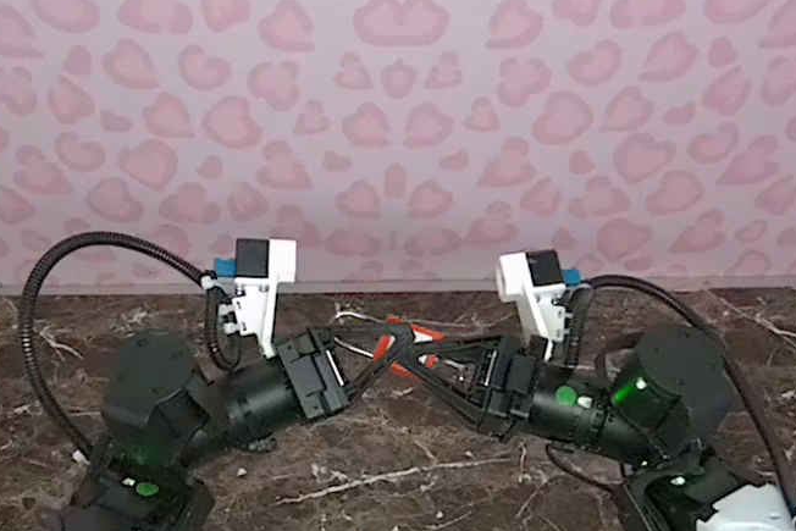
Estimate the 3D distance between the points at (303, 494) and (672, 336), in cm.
51.8
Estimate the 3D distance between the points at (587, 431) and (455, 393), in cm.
10.0
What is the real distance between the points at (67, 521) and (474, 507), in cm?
53.9
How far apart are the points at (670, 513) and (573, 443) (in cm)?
8.7
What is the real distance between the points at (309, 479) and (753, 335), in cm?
61.1
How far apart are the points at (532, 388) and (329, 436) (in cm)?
46.6
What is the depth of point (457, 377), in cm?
69.9
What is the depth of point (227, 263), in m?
0.68
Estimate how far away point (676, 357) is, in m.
0.61
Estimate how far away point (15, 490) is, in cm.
103.5
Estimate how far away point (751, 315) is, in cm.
119.6
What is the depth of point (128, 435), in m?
0.59
